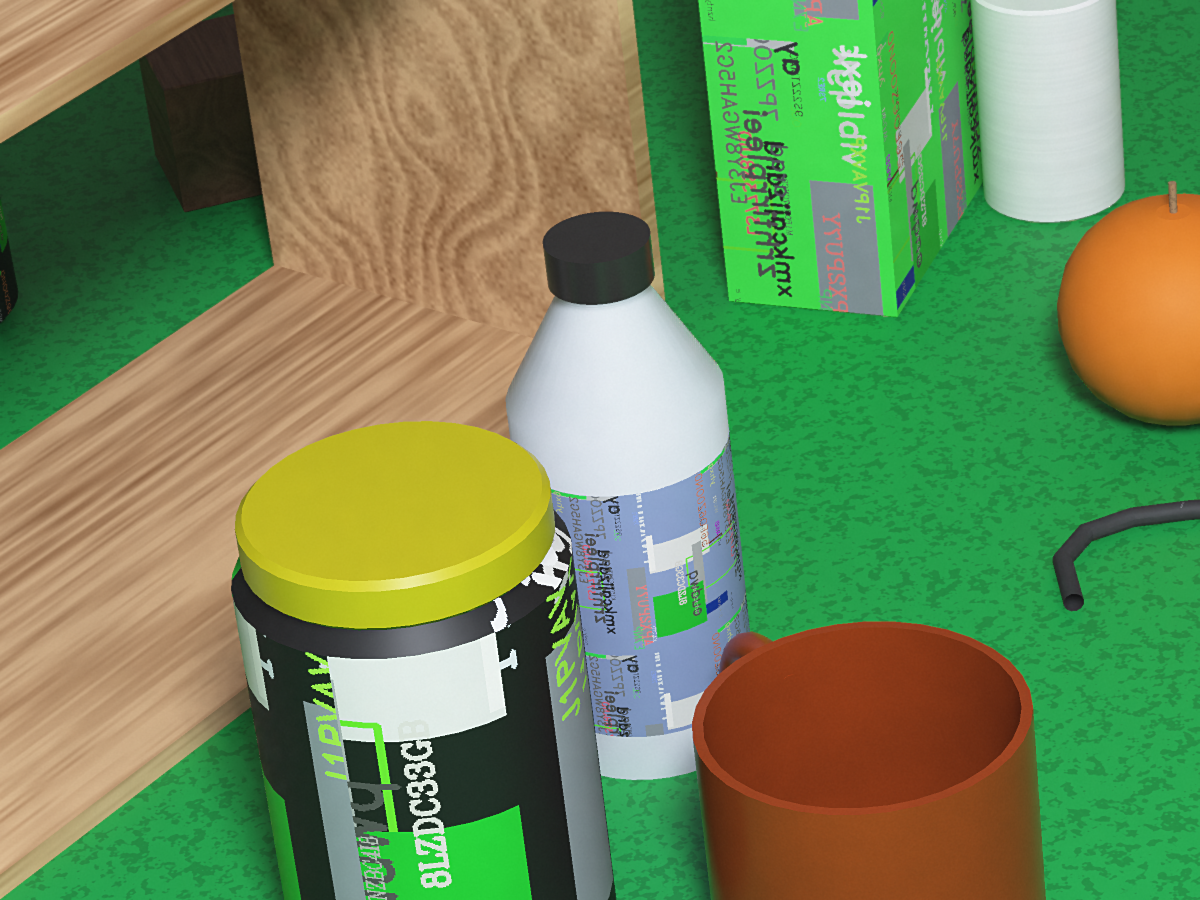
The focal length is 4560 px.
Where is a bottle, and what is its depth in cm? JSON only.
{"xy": [634, 488], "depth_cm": 126.5}
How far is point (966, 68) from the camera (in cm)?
157.5
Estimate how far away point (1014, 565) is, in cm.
139.2
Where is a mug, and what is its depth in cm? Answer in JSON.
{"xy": [863, 751], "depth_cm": 125.3}
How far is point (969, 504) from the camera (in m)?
1.425
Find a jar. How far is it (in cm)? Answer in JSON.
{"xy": [419, 671], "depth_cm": 115.7}
